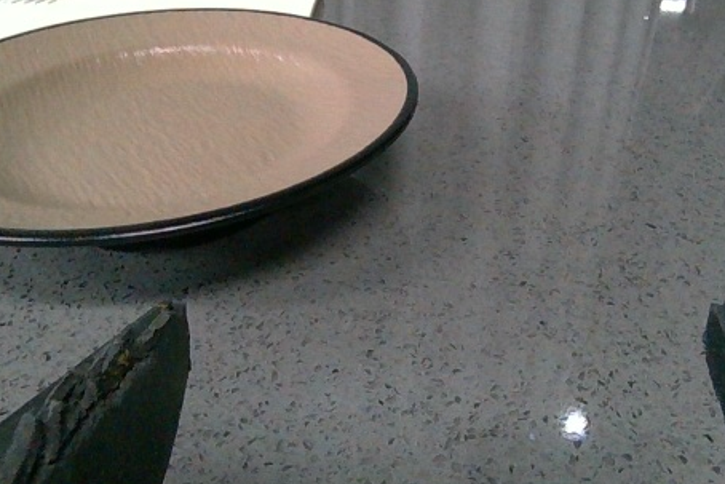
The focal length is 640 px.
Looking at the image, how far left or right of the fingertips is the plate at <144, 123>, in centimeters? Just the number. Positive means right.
-12.4
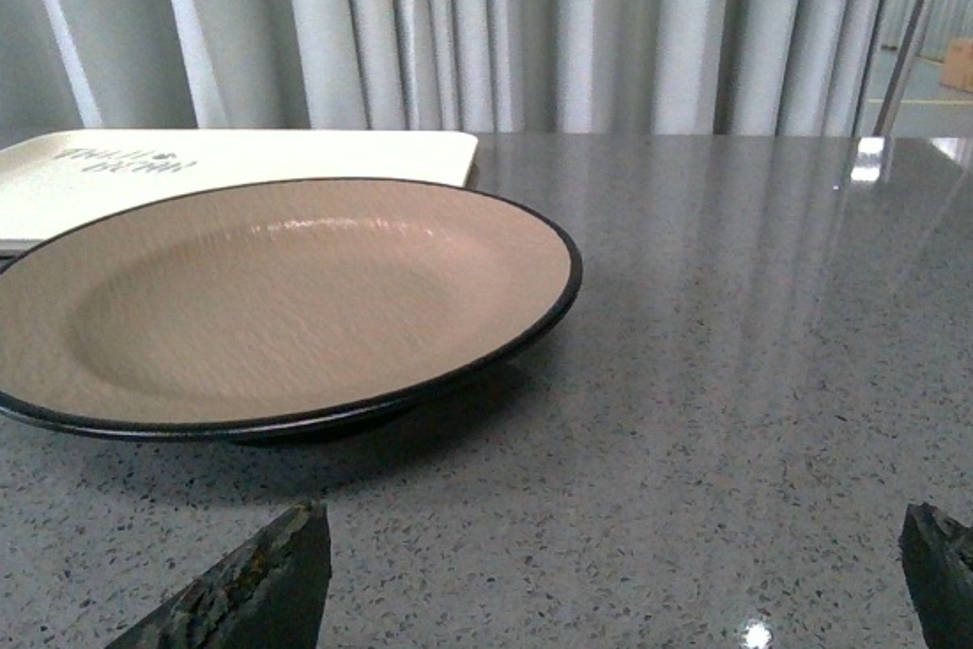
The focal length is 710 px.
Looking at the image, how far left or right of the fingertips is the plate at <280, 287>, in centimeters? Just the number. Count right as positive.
-12.9
